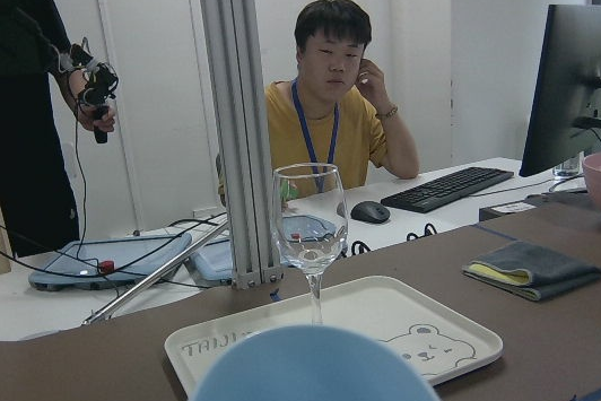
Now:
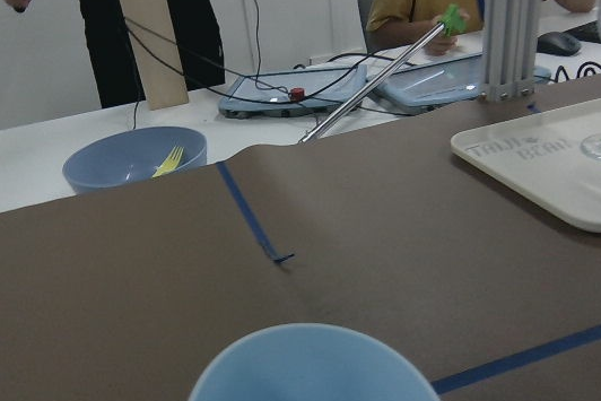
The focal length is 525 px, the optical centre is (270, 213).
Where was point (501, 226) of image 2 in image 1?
out of view
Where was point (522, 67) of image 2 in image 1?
[268, 257]
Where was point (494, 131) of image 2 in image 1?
[218, 325]
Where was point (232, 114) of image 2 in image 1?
[42, 287]
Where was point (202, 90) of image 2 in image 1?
[34, 257]
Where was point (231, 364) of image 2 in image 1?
out of view
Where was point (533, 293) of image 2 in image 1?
out of view
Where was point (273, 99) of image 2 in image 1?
[83, 272]
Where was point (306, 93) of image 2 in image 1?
[116, 266]
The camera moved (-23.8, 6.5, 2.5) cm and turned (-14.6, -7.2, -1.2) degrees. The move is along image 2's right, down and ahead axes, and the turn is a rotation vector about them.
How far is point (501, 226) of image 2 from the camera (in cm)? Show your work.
Same point in image 1: out of view, so can't triangulate
Estimated depth ≈ 45.3 cm
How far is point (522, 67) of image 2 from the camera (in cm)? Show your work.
Same point in image 1: (268, 257)
Lens distortion: small
With the camera's turn undone = (268, 257) rotated by (14.6, 7.2, 1.2) degrees = (335, 123)
Parallax in x = 335 - 522 = -187 px
Pixels from centre = 335 - 270 = 65 px
Depth = (focal length · move right - pixels from centre · move ahead) / parallax = (525 · (-23.8) - 65 · 2.5) / (-187) = (-12495 - 162.5) / (-187) = -12657.5 / (-187) = 67.7 cm
